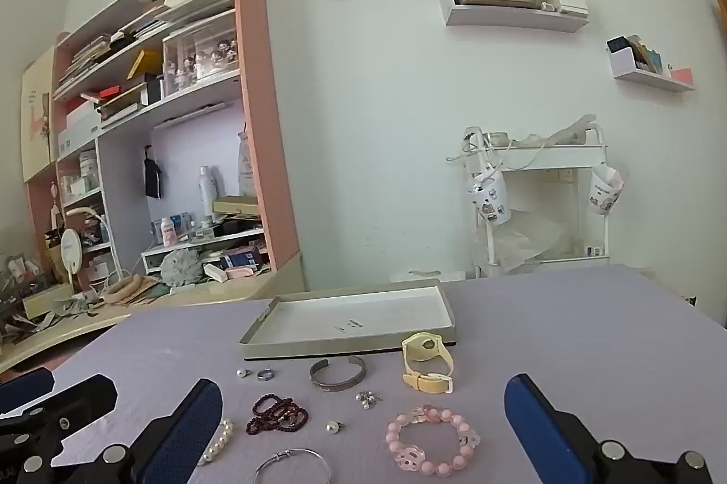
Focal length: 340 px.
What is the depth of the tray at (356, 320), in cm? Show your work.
Physical span ≈ 31.6 cm
Opposite edges: (246, 331), (451, 310)
Span in pixels = √((451 − 246)² + (331 − 310)²) = 206 px
Distance from the camera = focal length × physical span / span in pixels = 340 × 31.6 / 206 = 52.2 cm
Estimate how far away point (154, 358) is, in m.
0.49
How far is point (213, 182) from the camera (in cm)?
106.0
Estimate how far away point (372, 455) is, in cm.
27.3
